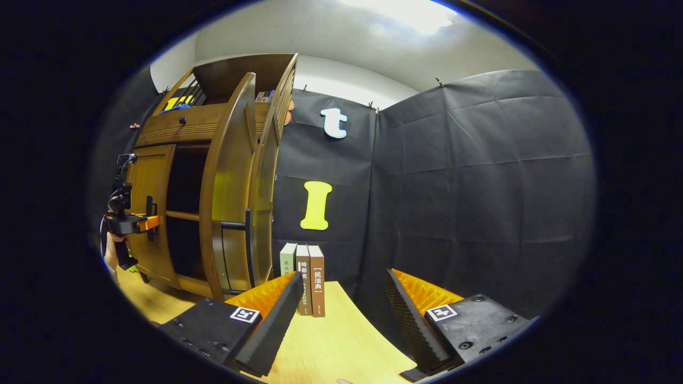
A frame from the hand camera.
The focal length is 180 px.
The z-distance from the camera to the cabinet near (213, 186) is 121 millimetres.
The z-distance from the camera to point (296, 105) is 1034 millimetres.
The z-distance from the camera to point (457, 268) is 552 millimetres.
